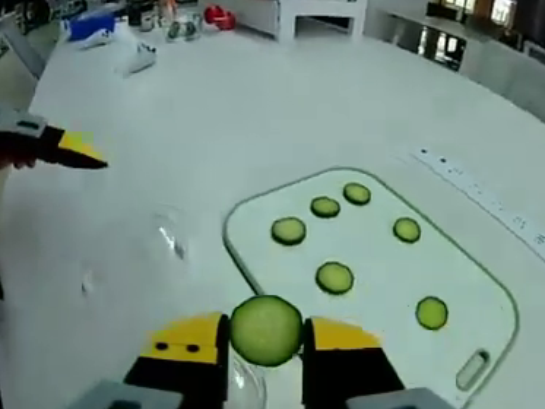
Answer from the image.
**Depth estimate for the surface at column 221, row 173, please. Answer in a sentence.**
The depth at the surface at column 221, row 173 is 14.9 inches.

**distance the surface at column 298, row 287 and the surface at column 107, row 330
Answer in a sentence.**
The actual distance between the surface at column 298, row 287 and the surface at column 107, row 330 is close to 6.7 inches.

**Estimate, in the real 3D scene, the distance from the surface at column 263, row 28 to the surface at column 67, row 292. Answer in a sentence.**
The estimated distance from the surface at column 67, row 292 to the surface at column 263, row 28 is 38.6 inches.

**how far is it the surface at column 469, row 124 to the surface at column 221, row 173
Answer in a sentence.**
The distance separating the surface at column 469, row 124 and the surface at column 221, row 173 is roughly 20.7 inches.

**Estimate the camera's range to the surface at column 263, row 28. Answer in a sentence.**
The estimated depth of the surface at column 263, row 28 from the camera is 36.2 inches.

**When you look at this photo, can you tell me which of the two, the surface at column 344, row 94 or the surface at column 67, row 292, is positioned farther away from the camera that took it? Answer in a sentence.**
Given the surface at column 344, row 94 and the surface at column 67, row 292, the farther one from the lens is the surface at column 344, row 94.

